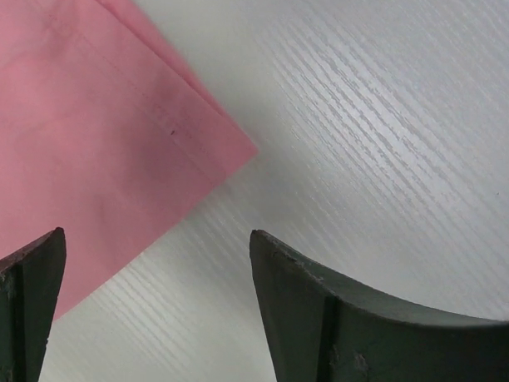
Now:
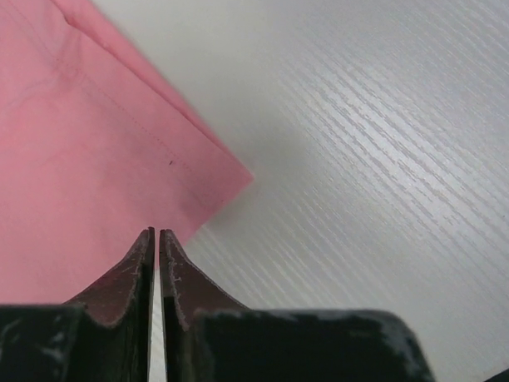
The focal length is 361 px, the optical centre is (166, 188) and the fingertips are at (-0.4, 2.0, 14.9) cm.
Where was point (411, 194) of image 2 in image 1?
[412, 170]
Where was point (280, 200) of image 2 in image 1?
[283, 172]
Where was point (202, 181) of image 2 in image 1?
[206, 152]
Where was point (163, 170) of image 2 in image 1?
[164, 140]
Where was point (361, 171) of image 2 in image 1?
[365, 146]
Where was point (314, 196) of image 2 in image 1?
[317, 170]
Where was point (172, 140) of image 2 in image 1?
[174, 107]
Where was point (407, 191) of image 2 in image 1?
[409, 167]
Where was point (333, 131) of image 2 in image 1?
[340, 104]
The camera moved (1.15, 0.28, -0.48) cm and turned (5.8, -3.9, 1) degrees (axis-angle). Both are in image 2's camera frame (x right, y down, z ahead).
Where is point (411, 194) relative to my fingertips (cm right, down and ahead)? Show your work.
In image 1: (412, 170)
Lens distortion: small
With the camera's turn undone = (412, 170) rotated by (-5.8, 3.9, -1) degrees = (450, 202)
Shift in x = 450 - 411 = 39 px
Pixels from centre = 450 - 166 = 284 px
Depth = (focal length · move right - pixels from centre · move ahead) / shift = (361 · 1.15 - 284 · (-0.48)) / 39 = (415.15 - (-136.32)) / 39 = 551.47 / 39 = 14.1 cm
Right of the camera = (x - centre x) · depth / focal length = (411 - 166) · 14.1 / 361 = 9.6 cm
Down from the camera = (y - centre y) · depth / focal length = (194 - 188) · 14.1 / 361 = 0.2 cm
From the fingertips = (right, down, depth) - fingertips = (9.6, 0.2, 14.1) - (-0.4, 2.0, 14.9) = (10.0, -1.8, -0.8) cm
Between the fingers? no
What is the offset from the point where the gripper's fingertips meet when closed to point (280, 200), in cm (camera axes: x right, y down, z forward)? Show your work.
In image 1: (283, 172)
Lens distortion: small
With the camera's turn undone = (283, 172) rotated by (-5.8, 3.9, -1) degrees = (311, 206)
Shift in x = 311 - 280 = 31 px
Pixels from centre = 311 - 166 = 145 px
Depth = (focal length · move right - pixels from centre · move ahead) / shift = (361 · 1.15 - 145 · (-0.48)) / 31 = (415.15 - (-69.6)) / 31 = 484.75 / 31 = 15.6 cm
Right of the camera = (x - centre x) · depth / focal length = (280 - 166) · 15.6 / 361 = 4.9 cm
Down from the camera = (y - centre y) · depth / focal length = (200 - 188) · 15.6 / 361 = 0.5 cm
From the fingertips = (right, down, depth) - fingertips = (4.9, 0.5, 15.6) - (-0.4, 2.0, 14.9) = (5.3, -1.5, 0.7) cm
Between the fingers? no
